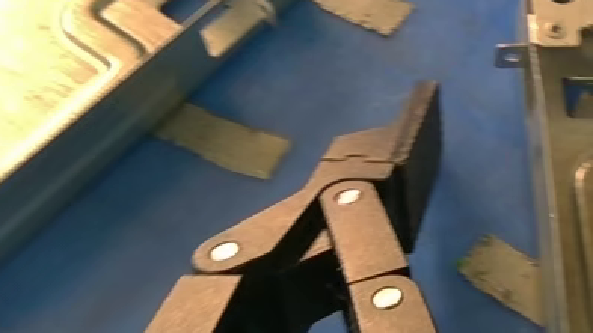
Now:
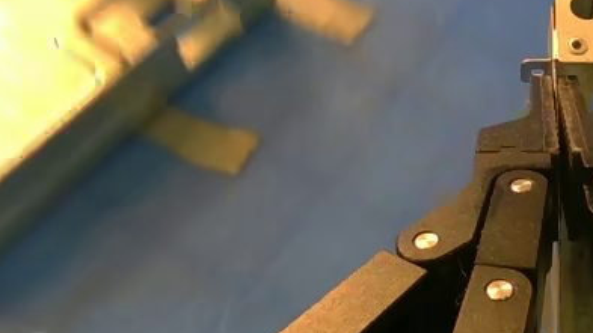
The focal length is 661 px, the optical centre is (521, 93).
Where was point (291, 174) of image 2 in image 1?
hidden
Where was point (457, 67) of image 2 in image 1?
hidden
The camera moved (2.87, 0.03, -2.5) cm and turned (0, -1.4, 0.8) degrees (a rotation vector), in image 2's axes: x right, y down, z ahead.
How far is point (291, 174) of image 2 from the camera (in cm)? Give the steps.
In image 1: hidden, so can't triangulate
Estimated depth ~ 26.9 cm
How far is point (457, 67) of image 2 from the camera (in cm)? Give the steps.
In image 1: hidden, so can't triangulate
Estimated depth ~ 30.6 cm
